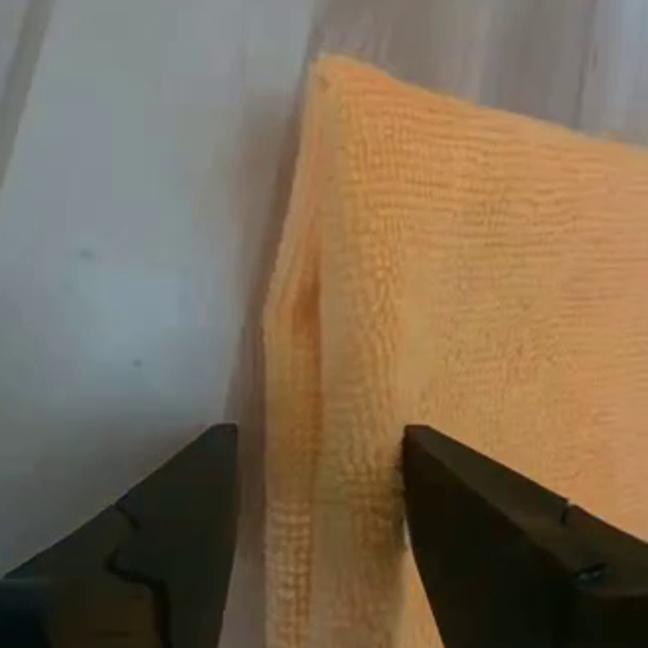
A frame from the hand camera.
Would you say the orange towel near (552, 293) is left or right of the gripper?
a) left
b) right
b
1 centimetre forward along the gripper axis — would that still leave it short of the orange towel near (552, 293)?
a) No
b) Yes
b
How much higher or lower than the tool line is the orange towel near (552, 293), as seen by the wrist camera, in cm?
Up by 2 centimetres
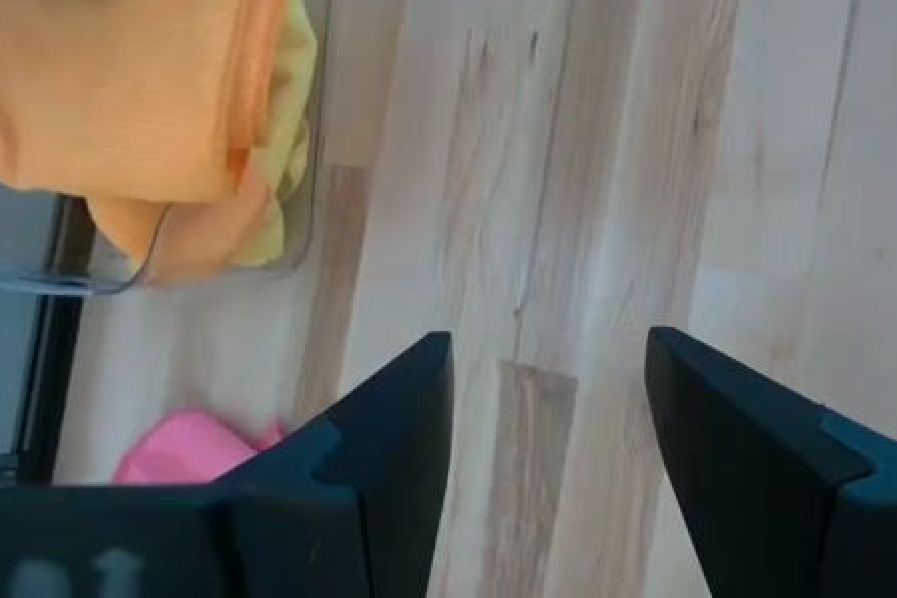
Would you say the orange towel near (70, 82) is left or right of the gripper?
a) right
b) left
b
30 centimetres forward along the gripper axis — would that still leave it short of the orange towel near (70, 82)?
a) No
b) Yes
a
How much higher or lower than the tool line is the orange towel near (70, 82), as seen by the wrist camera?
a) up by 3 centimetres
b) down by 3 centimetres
a
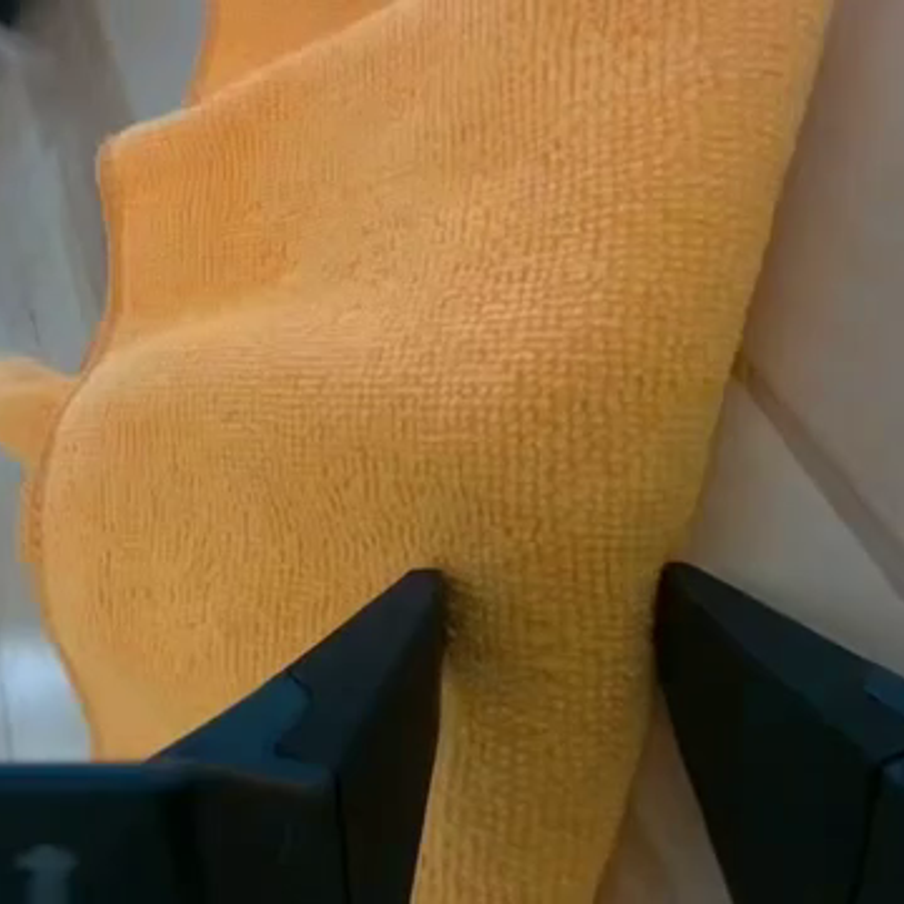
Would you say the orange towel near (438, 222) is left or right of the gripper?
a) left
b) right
a
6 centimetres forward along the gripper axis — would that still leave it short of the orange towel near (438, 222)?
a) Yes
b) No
b
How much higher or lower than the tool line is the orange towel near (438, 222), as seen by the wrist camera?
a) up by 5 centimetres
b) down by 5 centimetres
a
